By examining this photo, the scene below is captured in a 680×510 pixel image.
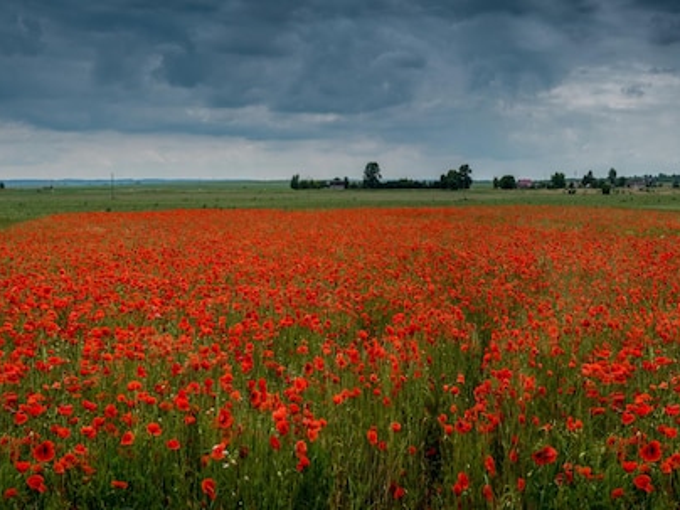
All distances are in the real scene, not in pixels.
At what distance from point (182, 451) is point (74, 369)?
85.6 inches

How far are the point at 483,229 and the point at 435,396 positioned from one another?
20088 millimetres

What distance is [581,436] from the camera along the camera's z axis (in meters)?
4.42

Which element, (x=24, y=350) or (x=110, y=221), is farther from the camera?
(x=110, y=221)

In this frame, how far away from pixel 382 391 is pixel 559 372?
6.21 feet

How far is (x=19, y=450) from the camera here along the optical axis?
12.6 ft

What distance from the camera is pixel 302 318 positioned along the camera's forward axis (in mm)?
7108

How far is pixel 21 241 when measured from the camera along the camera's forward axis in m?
19.4

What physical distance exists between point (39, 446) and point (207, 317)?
3.19m

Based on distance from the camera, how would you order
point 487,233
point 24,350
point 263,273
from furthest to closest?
point 487,233 > point 263,273 > point 24,350

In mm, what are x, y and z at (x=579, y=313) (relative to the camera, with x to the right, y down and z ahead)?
(2999, 740, 7892)

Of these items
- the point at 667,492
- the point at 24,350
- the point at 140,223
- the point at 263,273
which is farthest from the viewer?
the point at 140,223

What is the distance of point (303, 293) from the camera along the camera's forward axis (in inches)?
348

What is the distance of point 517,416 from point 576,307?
415 cm

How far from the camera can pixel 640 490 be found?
4106 millimetres

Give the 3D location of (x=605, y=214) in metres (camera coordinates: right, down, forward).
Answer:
(16.42, -2.51, 39.17)

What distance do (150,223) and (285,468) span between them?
93.6 ft

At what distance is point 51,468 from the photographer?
12.1 ft

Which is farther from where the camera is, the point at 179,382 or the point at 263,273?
the point at 263,273

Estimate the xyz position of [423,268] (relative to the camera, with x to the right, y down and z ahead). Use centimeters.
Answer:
(169, 28, 1269)

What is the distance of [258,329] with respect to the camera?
21.7ft

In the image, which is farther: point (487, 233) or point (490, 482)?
point (487, 233)

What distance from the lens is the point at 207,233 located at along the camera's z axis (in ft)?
75.5
